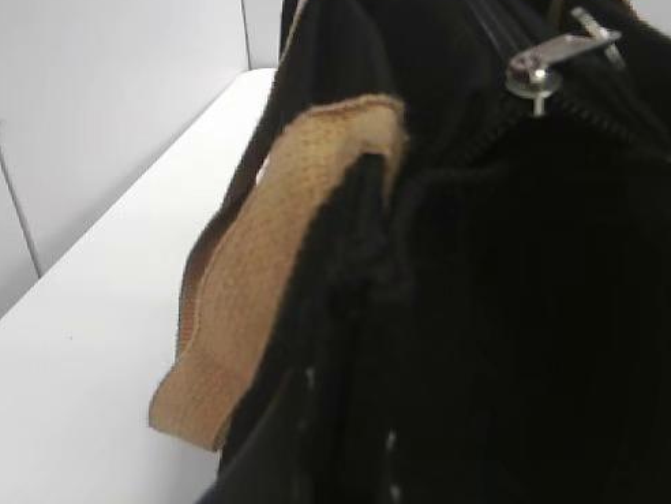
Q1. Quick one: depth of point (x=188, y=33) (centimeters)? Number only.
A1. 44.5

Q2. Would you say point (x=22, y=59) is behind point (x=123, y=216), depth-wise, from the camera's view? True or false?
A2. false

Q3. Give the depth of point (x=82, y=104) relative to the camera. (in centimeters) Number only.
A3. 34.4

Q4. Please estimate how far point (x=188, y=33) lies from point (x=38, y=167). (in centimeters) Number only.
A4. 17.1

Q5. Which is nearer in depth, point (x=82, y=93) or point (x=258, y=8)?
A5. point (x=82, y=93)

